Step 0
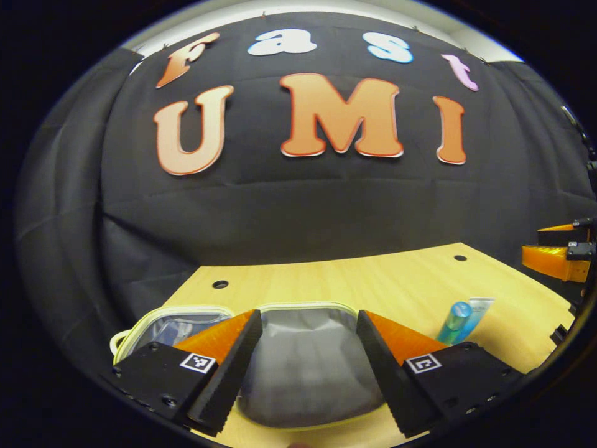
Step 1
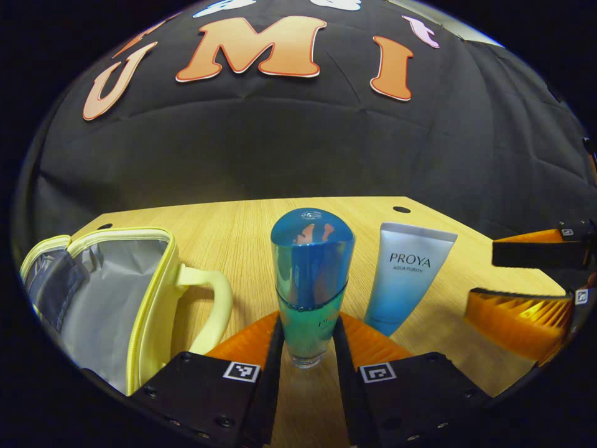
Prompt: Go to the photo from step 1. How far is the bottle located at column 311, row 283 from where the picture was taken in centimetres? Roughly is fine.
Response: 8 cm

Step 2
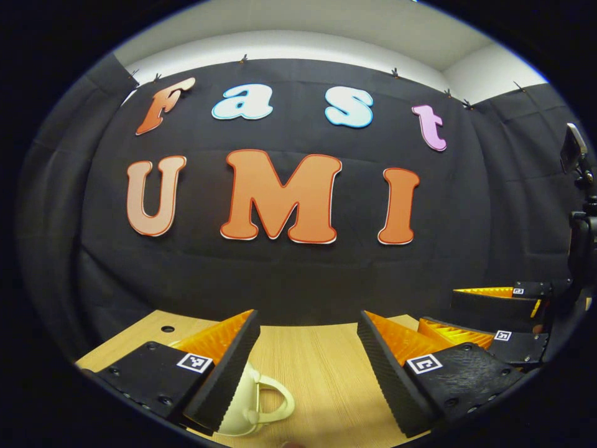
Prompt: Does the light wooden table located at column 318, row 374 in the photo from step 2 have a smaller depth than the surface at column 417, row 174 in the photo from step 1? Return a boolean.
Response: true

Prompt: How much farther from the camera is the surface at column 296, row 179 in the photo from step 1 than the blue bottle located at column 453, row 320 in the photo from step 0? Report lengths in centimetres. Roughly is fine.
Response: 39 cm

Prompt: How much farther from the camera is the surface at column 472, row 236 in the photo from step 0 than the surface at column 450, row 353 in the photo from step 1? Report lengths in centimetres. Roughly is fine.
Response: 52 cm

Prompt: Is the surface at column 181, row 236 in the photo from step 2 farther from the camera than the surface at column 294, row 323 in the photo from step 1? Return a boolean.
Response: true

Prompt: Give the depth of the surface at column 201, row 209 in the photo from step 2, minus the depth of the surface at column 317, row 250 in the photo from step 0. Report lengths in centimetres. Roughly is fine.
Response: -12 cm

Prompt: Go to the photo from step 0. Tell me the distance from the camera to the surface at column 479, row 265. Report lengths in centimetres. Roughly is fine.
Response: 51 cm

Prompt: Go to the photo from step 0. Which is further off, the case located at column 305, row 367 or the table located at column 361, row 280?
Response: the table

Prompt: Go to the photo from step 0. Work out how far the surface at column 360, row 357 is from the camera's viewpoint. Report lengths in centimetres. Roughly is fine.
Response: 27 cm

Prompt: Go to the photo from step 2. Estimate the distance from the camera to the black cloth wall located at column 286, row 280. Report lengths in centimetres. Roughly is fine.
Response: 62 cm

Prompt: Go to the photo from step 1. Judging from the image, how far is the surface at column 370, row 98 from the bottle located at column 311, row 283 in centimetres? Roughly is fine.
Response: 62 cm

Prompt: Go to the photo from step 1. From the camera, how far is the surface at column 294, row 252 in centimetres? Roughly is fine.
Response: 7 cm

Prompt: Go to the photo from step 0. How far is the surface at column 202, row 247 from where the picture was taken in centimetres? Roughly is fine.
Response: 70 cm

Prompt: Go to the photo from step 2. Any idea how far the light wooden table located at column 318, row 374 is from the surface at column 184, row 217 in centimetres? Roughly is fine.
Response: 67 cm

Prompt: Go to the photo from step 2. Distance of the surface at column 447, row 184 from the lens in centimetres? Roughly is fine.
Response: 63 cm

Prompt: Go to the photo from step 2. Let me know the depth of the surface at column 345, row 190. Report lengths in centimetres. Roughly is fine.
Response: 61 cm

